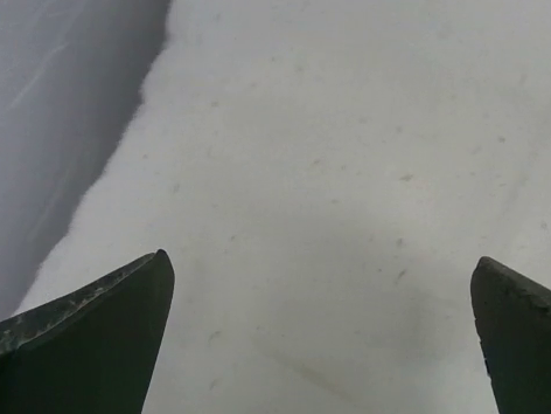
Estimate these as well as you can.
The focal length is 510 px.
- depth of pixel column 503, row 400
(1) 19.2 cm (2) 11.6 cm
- 2
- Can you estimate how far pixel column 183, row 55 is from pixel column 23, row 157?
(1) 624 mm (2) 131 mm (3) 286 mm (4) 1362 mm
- 2
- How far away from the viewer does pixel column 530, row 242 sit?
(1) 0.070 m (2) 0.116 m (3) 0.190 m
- 3
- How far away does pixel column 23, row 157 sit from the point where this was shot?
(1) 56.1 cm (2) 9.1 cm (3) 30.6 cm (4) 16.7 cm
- 3
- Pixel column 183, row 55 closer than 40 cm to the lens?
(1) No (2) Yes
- 2
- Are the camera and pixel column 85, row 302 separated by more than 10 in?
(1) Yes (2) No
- 2
